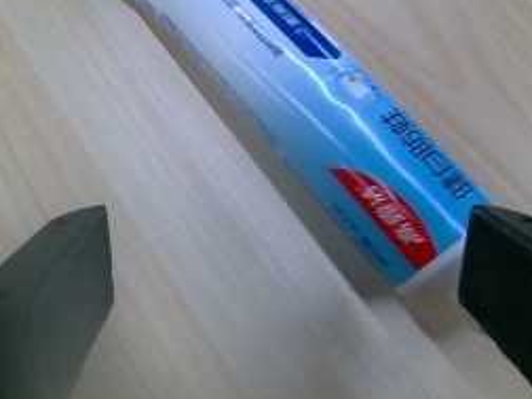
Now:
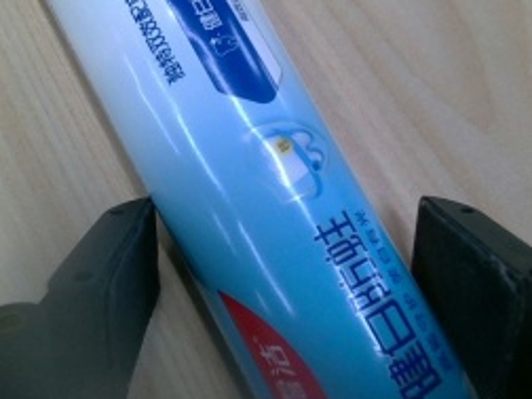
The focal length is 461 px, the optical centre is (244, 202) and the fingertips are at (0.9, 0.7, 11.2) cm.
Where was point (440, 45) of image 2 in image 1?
[421, 43]
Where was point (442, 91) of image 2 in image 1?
[427, 70]
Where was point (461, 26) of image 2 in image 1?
[432, 31]
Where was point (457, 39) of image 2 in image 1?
[431, 38]
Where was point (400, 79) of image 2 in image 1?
[400, 64]
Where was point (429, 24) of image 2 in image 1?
[411, 31]
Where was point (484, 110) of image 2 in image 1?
[457, 79]
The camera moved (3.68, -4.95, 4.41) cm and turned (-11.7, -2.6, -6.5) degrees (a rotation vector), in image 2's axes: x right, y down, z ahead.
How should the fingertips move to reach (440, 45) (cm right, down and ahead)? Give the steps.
Match in image 1: (421, 43)
Lens distortion: small
Corrected for the turn = (421, 43) rotated by (11.7, 2.6, 6.5) degrees = (489, -51)
Parallax in y = -51 - 45 = -96 px
Pixels from centre = -51 - 202 = -253 px
Depth = (focal length × move down - pixels from centre × move ahead) / parallax = (461 × (-4.95) - (-253) × 4.41) / (-96) = (-2281.95 - (-1115.73)) / (-96) = -1166.22 / (-96) = 12.1 cm
Right of the camera = (x - centre x) × depth / focal length = (440 - 244) × 12.1 / 461 = 5.1 cm
Down from the camera = (y - centre y) × depth / focal length = (45 - 202) × 12.1 / 461 = -4.1 cm
From the fingertips = (right, down, depth) - fingertips = (5.1, -4.1, 12.1) - (0.9, 0.7, 11.2) = (4.2, -4.8, 0.9) cm
Would the fingertips close on that exact spot? no
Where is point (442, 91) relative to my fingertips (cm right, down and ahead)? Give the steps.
Match in image 1: (427, 70)
Lens distortion: small
Corrected for the turn = (427, 70) rotated by (11.7, 2.6, 6.5) degrees = (489, -18)
Parallax in y = -18 - 91 = -109 px
Pixels from centre = -18 - 202 = -220 px
Depth = (focal length × move down - pixels from centre × move ahead) / parallax = (461 × (-4.95) - (-220) × 4.41) / (-109) = (-2281.95 - (-970.2)) / (-109) = -1311.75 / (-109) = 12.0 cm
Right of the camera = (x - centre x) × depth / focal length = (442 - 244) × 12.0 / 461 = 5.2 cm
Down from the camera = (y - centre y) × depth / focal length = (91 - 202) × 12.0 / 461 = -2.9 cm
From the fingertips = (right, down, depth) - fingertips = (5.2, -2.9, 12.0) - (0.9, 0.7, 11.2) = (4.3, -3.6, 0.8) cm
Would the fingertips close on that exact spot? no
